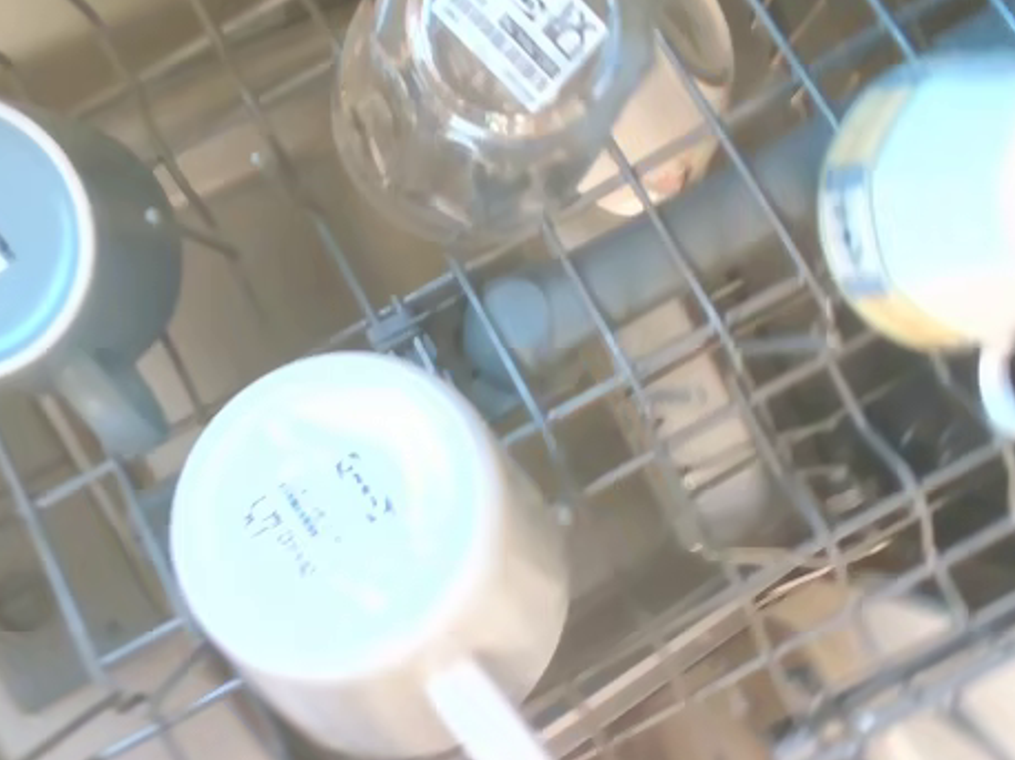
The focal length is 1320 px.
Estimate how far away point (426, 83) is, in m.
0.31
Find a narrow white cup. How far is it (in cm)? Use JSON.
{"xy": [1013, 202], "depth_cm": 32.0}
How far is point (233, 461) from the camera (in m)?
0.34
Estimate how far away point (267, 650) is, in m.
0.32
